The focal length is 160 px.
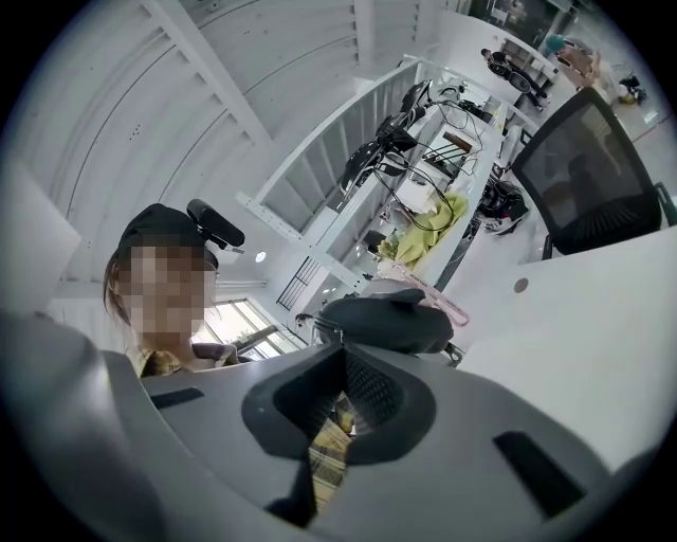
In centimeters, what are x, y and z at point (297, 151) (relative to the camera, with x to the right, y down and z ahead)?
(-23.8, -60.3, 72.1)

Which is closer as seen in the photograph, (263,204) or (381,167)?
(381,167)

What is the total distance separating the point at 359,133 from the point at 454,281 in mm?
1326

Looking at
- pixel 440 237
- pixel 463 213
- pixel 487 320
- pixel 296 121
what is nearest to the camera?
pixel 487 320

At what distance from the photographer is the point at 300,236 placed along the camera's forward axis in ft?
2.165

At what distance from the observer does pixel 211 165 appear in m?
1.137

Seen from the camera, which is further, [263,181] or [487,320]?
[263,181]

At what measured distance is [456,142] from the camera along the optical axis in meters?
3.189

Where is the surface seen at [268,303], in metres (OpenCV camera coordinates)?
(-2.891, 1.427, 5.765)

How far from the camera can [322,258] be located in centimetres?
64.0

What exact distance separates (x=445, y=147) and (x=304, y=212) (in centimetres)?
481.0

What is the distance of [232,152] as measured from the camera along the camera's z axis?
123.8cm

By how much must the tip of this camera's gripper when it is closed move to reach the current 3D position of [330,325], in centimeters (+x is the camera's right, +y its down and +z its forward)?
(-0.4, 0.1, 3.4)

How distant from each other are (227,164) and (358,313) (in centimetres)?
200.3

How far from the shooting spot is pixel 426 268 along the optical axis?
0.615 metres

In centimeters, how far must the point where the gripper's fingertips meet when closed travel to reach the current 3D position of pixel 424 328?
9.3

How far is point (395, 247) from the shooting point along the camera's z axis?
3.413 ft

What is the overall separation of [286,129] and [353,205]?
1.775 meters

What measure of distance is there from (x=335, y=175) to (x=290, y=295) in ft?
17.692

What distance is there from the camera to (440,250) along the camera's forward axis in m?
0.600

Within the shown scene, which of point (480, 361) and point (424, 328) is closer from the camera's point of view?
point (424, 328)

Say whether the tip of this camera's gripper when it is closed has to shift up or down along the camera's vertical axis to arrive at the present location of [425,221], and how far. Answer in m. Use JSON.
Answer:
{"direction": "up", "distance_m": 0.273}

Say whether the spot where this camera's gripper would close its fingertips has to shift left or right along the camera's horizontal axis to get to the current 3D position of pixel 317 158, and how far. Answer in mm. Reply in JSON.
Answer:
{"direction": "left", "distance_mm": 147}

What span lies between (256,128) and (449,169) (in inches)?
154.72

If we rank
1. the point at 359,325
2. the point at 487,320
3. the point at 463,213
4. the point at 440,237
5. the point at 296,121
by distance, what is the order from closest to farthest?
the point at 359,325
the point at 487,320
the point at 463,213
the point at 440,237
the point at 296,121

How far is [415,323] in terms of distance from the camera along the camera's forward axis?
139 mm

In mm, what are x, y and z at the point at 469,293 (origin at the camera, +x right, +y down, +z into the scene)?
(708, 154, 754)
